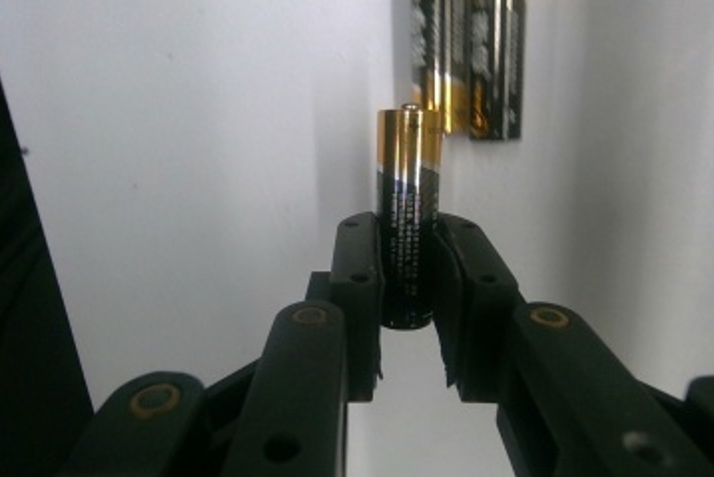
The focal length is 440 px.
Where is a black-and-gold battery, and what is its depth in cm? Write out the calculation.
Position in the image: (449, 100)
Edge pixels: (414, 67), (466, 65)
Size in the image = sqrt((466 - 414)**2 + (67 - 65)**2) = 52 px
Physical size ~ 1.3 cm
Distance = focal length * physical size / size in the image = 440 * 1.3 / 52 = 11.0 cm
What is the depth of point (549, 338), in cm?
6.7
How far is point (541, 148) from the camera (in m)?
0.128
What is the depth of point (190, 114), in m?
0.120
